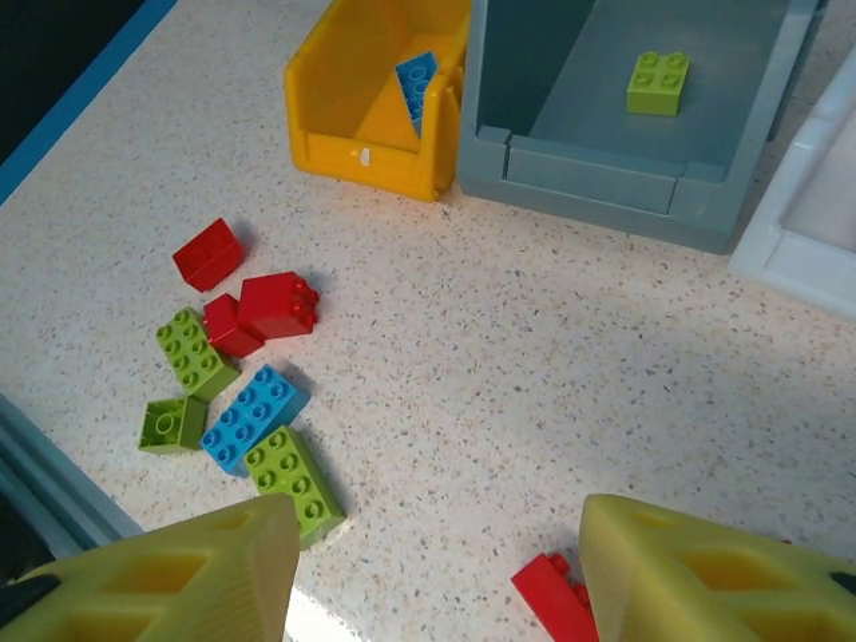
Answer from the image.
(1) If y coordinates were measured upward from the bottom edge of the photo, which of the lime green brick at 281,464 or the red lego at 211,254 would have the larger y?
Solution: the red lego
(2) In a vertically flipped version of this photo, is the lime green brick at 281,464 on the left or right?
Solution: left
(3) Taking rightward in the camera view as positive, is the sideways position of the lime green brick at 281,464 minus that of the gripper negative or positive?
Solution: negative
